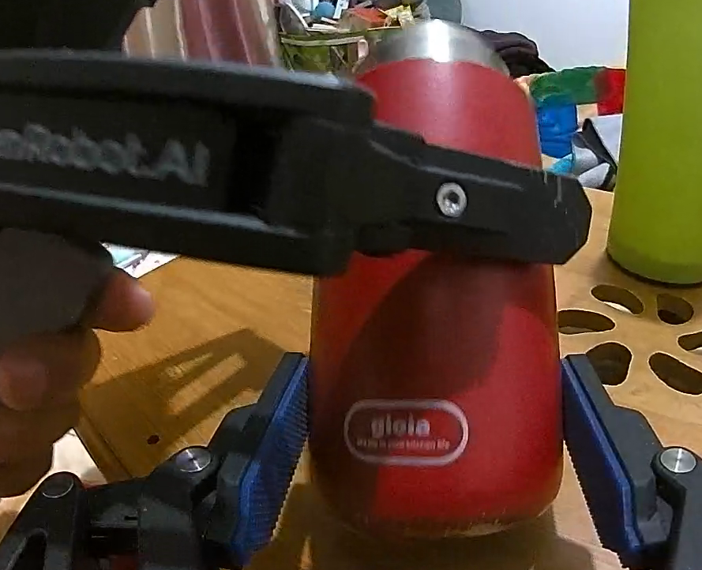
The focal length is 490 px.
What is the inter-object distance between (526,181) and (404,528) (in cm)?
7.0

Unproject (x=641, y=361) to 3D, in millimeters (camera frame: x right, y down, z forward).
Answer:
(110, 32, 162)

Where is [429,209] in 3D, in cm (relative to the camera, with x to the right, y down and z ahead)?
(1.2, -1.1, 7.1)

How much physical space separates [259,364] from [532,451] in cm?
12.9

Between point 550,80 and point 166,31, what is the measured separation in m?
1.452

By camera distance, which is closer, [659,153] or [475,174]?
[475,174]

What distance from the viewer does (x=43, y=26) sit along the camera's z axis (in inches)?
2.93

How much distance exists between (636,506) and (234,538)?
2.51 inches

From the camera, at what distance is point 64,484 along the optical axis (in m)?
0.073

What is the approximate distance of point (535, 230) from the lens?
85mm

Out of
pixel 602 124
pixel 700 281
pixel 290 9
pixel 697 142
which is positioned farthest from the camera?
pixel 290 9

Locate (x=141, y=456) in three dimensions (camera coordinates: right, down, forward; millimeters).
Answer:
(-76, 62, 156)

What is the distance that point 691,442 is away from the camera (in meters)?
0.125

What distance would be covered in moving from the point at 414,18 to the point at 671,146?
182.9 centimetres

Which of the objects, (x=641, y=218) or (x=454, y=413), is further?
(x=641, y=218)

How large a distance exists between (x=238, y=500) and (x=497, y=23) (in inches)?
81.89

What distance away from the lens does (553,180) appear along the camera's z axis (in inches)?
3.36

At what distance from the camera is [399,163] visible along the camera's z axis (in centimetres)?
6.8

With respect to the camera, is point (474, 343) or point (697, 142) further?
point (697, 142)

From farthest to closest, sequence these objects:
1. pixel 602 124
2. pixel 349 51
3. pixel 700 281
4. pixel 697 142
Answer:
pixel 349 51 → pixel 602 124 → pixel 700 281 → pixel 697 142

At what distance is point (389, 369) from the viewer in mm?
92

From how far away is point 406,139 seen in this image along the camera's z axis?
74mm

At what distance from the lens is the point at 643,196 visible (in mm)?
194
